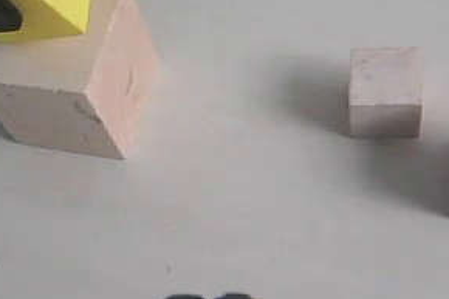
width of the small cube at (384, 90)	4.0 centimeters
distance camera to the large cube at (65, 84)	42.8 centimeters
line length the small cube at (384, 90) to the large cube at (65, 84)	18.0 centimeters
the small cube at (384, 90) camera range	43.3 centimeters
